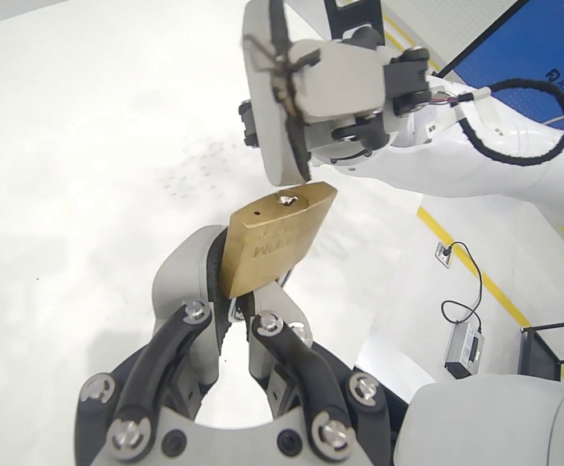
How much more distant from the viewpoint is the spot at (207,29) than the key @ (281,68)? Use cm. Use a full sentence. Depth-wise, the spot at (207,29) exceeds the key @ (281,68) by 33.7 centimeters.
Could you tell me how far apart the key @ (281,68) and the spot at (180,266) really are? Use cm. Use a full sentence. The key @ (281,68) and the spot at (180,266) are 7.2 centimeters apart.
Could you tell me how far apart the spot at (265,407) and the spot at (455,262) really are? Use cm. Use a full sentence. The actual distance between the spot at (265,407) and the spot at (455,262) is close to 179.1 centimeters.
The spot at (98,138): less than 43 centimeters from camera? yes
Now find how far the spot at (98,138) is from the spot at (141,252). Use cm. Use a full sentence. The spot at (98,138) lies at a distance from the spot at (141,252) of about 13.6 centimeters.
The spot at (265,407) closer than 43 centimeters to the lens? yes
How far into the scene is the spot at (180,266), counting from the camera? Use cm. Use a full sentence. The distance between the lens and the spot at (180,266) is 9.6 centimeters.
